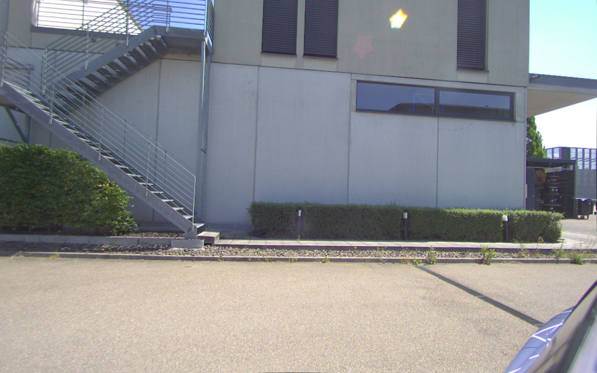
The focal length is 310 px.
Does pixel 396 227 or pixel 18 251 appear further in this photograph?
pixel 396 227

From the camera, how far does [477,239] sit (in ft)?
28.2

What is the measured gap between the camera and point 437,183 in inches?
385

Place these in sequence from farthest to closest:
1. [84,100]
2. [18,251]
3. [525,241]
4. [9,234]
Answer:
[525,241] → [84,100] → [9,234] → [18,251]

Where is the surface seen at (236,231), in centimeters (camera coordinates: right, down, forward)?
(-163, 131, 871)

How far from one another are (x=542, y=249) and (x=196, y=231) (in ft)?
28.0

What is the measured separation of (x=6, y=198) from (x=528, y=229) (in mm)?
13138

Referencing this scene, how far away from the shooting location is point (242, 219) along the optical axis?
917cm

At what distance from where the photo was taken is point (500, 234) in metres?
8.58

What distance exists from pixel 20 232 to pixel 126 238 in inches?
102

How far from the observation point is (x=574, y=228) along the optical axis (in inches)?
495

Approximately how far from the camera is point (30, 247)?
6.22 m

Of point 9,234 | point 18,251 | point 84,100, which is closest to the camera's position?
point 18,251

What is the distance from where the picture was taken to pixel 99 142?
7640 mm

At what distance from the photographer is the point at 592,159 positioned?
163 ft

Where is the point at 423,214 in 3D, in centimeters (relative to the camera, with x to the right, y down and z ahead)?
(351, 83, 838)

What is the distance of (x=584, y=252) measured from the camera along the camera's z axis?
7473 mm

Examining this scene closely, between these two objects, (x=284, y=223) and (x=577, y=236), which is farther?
(x=577, y=236)

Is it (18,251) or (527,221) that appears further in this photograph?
(527,221)

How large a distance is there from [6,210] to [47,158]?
4.44 feet

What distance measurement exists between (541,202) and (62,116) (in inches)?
961

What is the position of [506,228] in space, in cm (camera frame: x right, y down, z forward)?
(608, 125, 884)

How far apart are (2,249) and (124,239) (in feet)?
6.93
